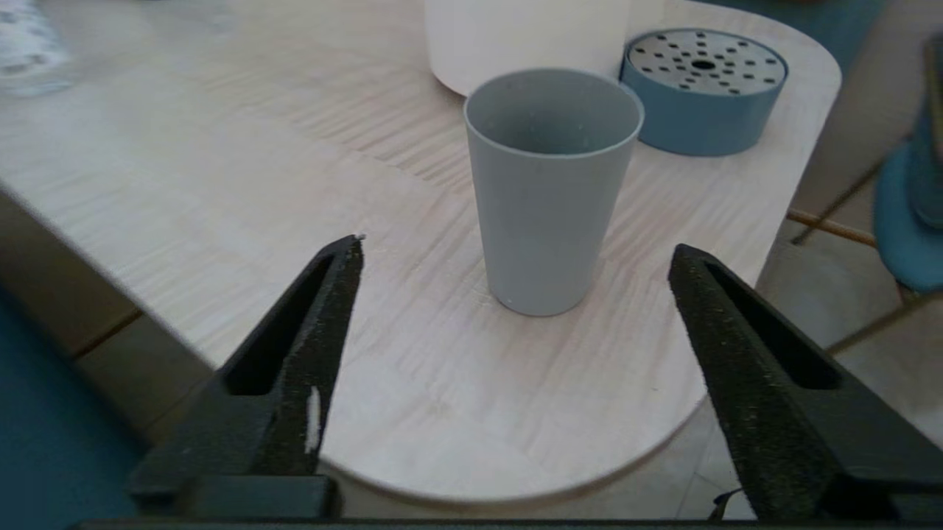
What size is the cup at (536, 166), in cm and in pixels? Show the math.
True size ≈ 12.7 cm
Endpoints: (494, 295), (568, 69)
Size in the image = √((568 − 494)² + (295 − 69)²) = 238 px
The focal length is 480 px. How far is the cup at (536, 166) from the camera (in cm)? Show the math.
Depth = focal length × true size / size in the image = 480 × 12.7 / 238 = 25.6 cm
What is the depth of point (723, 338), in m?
0.094
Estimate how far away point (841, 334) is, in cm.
113.9
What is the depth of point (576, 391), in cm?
24.3
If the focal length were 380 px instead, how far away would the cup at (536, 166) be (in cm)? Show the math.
Depth = focal length × true size / size in the image = 380 × 12.7 / 238 = 20.3 cm
